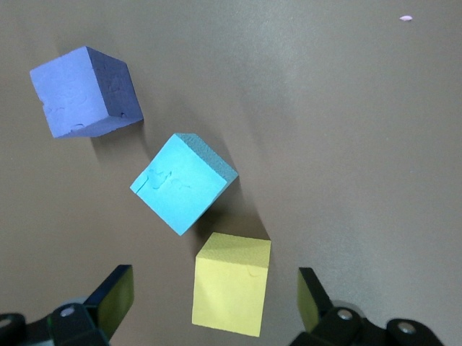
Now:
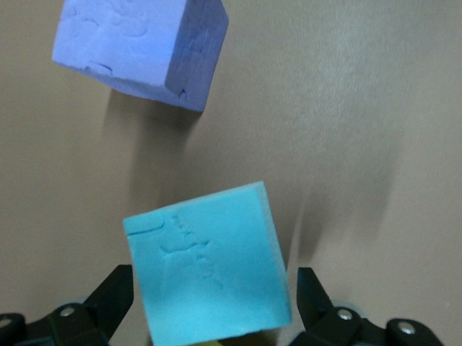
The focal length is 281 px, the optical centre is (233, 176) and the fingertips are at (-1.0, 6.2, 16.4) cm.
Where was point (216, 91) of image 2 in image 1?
[142, 103]
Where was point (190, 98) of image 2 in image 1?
[129, 115]
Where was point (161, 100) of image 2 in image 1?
[118, 127]
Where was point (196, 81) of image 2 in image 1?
[127, 105]
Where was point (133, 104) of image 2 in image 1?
[106, 138]
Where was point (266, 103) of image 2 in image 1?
[173, 92]
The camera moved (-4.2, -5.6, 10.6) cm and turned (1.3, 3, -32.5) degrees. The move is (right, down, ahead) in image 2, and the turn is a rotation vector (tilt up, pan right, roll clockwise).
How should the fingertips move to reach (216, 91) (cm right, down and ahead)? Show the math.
In image 1: (142, 103)
Lens distortion: small
Without the rotation = (142, 103) rotated by (-1.3, -3, 32.5) degrees = (180, 67)
Parallax in x = 180 - 216 = -36 px
Pixels from centre = 180 - 233 = -53 px
Depth = (focal length * move right - pixels from centre * move ahead) / parallax = (281 * (-4.2) - (-53) * 10.6) / (-36) = (-1180.2 - (-561.8)) / (-36) = -618.4 / (-36) = 17.2 cm
Right of the camera = (x - centre x) * depth / focal length = (216 - 233) * 17.2 / 281 = -1.0 cm
Down from the camera = (y - centre y) * depth / focal length = (91 - 176) * 17.2 / 281 = -5.2 cm
Offset = (right, down, depth) - fingertips = (-1.0, -5.2, 17.2) - (-1.0, 6.2, 16.4) = (0.0, -11.4, 0.8) cm
If I closed now, would that point be between the fingertips? no
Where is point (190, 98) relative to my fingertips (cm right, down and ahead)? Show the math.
In image 1: (129, 115)
Lens distortion: small
Without the rotation = (129, 115) rotated by (-1.3, -3, 32.5) degrees = (162, 70)
Parallax in x = 162 - 190 = -28 px
Pixels from centre = 162 - 233 = -71 px
Depth = (focal length * move right - pixels from centre * move ahead) / parallax = (281 * (-4.2) - (-71) * 10.6) / (-28) = (-1180.2 - (-752.6)) / (-28) = -427.6 / (-28) = 15.3 cm
Right of the camera = (x - centre x) * depth / focal length = (190 - 233) * 15.3 / 281 = -2.3 cm
Down from the camera = (y - centre y) * depth / focal length = (98 - 176) * 15.3 / 281 = -4.2 cm
Offset = (right, down, depth) - fingertips = (-2.3, -4.2, 15.3) - (-1.0, 6.2, 16.4) = (-1.3, -10.4, -1.1) cm
If I closed now, would that point be between the fingertips? no
